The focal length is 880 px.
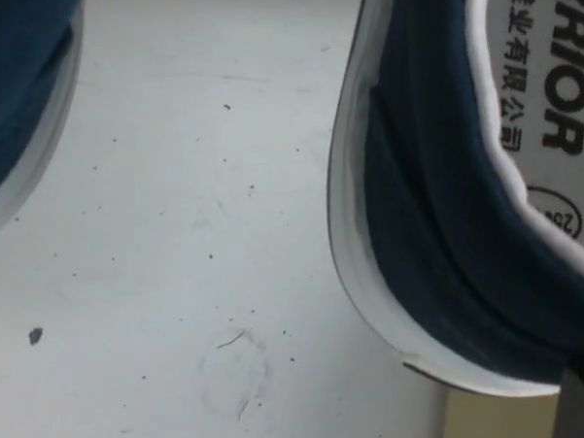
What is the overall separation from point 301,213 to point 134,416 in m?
0.07

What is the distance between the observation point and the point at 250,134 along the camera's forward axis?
0.24 m

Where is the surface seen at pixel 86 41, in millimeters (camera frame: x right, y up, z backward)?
(-55, 48, -233)

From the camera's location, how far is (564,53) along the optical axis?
0.438 ft

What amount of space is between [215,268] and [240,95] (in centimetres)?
4.8

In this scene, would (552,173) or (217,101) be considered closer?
(552,173)

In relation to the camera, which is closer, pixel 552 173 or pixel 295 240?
pixel 552 173

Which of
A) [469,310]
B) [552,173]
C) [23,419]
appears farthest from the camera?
[23,419]

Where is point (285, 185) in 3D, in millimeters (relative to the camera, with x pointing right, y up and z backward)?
(-2, 10, -244)

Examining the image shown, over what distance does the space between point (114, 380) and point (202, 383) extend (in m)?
0.02

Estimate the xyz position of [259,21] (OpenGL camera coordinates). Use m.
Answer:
(-0.009, 0.056, -0.246)

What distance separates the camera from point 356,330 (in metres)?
0.25

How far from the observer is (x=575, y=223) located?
130 mm

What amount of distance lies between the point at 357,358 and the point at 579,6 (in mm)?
135

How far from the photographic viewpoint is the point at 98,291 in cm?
22.9

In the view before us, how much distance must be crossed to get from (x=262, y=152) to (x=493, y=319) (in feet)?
0.47

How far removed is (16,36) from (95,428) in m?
0.15

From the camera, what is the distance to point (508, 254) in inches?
3.87

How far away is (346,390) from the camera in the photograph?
24.4 cm

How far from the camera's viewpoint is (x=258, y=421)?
23.7cm

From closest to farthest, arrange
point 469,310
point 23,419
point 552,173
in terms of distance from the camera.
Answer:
point 469,310
point 552,173
point 23,419

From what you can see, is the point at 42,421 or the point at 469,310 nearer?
the point at 469,310

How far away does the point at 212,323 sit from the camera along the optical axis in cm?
23.6
